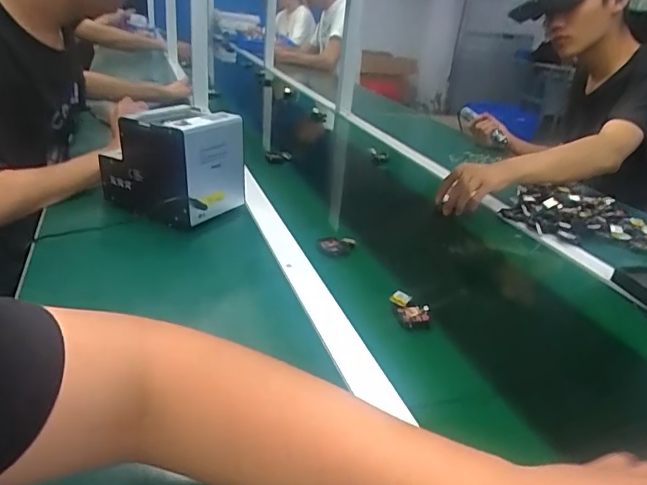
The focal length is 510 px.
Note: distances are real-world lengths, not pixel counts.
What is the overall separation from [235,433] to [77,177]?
26.59 inches

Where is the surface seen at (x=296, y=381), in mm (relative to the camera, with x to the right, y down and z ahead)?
(-17, 89, 321)

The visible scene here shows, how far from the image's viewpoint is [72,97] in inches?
40.24

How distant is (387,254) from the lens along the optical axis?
136.3 centimetres

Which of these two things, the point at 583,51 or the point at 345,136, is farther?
the point at 345,136

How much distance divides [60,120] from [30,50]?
0.139 m

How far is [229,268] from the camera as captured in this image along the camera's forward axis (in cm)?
62.1

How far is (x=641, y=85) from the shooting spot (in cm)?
100.5

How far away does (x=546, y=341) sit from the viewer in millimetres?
1094

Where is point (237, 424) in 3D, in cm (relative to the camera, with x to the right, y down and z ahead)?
(-5.1, 10.7, 29.8)

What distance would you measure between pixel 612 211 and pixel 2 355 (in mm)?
928

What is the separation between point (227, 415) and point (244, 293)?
1.001 ft

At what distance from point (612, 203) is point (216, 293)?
0.711m

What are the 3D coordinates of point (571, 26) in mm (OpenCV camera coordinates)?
(536, -468, 1083)

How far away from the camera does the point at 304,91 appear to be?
7.253 feet

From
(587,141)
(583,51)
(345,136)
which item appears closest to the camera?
(587,141)

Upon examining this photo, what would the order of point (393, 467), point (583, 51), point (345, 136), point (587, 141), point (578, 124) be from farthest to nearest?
point (345, 136) → point (578, 124) → point (583, 51) → point (587, 141) → point (393, 467)

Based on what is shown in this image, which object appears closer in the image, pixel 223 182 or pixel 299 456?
pixel 299 456

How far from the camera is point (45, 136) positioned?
1.016 meters

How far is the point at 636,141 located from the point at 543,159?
0.222 meters

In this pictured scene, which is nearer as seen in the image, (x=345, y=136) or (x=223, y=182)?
(x=223, y=182)

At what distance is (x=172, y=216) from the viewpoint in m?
0.732

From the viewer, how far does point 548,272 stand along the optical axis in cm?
120.3
